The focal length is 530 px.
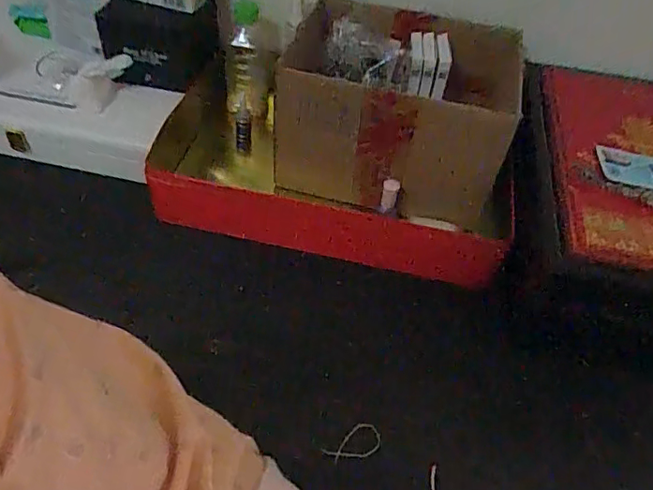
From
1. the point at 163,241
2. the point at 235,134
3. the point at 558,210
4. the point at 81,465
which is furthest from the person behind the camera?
the point at 235,134

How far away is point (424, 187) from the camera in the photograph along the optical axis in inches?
27.99

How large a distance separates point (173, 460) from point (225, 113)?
55.6 cm

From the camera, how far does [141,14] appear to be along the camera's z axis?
2.267 feet

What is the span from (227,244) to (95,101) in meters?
0.251

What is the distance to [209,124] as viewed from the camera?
748 millimetres

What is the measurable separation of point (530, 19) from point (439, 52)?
0.120 m

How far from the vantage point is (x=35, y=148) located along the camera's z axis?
0.670 metres

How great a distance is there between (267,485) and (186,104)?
0.570m

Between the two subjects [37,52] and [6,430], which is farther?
[37,52]

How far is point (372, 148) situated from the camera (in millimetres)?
725

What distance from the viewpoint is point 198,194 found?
61.5cm

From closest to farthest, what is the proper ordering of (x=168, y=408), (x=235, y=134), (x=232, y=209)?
(x=168, y=408)
(x=232, y=209)
(x=235, y=134)

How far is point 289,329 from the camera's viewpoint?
28.42 inches

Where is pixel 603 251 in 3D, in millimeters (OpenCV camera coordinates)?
(264, 6, 514)

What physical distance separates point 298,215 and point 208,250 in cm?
14.0

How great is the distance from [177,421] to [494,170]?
1.660 feet

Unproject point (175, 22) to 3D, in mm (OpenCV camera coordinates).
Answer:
(-199, -293, 688)

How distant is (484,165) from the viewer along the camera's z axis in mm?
655

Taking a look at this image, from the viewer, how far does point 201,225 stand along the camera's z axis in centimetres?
64.9

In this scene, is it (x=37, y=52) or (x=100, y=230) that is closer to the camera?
(x=100, y=230)

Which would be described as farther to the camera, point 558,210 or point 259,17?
point 259,17

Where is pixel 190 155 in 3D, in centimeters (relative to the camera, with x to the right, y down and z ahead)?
(-20.7, -13.7, 79.9)
